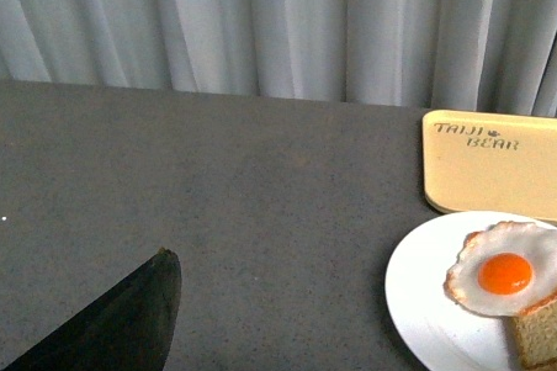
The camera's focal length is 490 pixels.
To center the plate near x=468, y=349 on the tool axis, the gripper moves 9 centimetres right and 23 centimetres down.
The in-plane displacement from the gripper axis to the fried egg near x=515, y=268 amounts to 14 centimetres right and 20 centimetres down.
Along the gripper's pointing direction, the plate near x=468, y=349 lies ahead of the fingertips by 16 centimetres.
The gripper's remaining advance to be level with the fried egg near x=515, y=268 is 22 centimetres.
